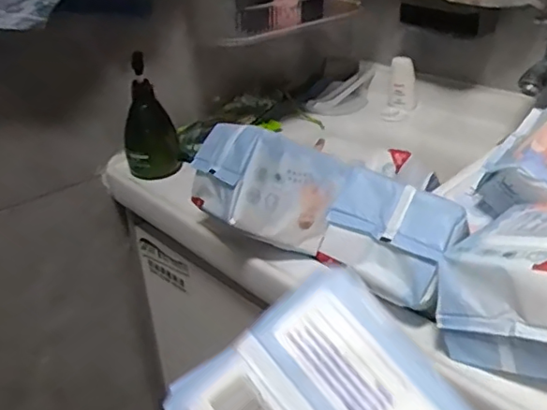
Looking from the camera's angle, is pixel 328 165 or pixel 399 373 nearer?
pixel 399 373

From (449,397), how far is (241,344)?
0.313 feet

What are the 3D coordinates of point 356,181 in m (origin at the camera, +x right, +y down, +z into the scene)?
(0.070, -0.020, 0.481)

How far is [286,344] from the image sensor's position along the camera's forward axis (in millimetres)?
263

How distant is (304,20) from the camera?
75.0 centimetres

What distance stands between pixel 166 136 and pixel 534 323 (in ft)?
1.72

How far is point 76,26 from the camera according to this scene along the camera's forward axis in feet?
2.14

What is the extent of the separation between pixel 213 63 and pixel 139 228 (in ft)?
0.85

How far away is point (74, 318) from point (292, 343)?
2.124 feet

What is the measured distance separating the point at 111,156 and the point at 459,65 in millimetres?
532

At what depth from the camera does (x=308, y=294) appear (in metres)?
0.27

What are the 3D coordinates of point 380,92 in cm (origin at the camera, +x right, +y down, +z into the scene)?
(17.8, -18.8, 94.7)

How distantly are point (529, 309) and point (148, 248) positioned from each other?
53.5 centimetres

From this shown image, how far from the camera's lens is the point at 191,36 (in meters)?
0.77

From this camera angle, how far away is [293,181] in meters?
0.53

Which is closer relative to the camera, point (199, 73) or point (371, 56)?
point (199, 73)

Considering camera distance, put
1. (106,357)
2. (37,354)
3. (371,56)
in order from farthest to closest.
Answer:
(371,56)
(106,357)
(37,354)

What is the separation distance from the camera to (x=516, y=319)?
0.39 meters

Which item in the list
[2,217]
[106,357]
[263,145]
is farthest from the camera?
[106,357]

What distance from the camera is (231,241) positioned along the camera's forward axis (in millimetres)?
600

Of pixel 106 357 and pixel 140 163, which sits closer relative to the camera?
pixel 140 163

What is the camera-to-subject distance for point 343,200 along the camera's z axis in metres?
0.48

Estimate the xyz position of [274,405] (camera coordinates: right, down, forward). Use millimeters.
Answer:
(1, 88, 252)
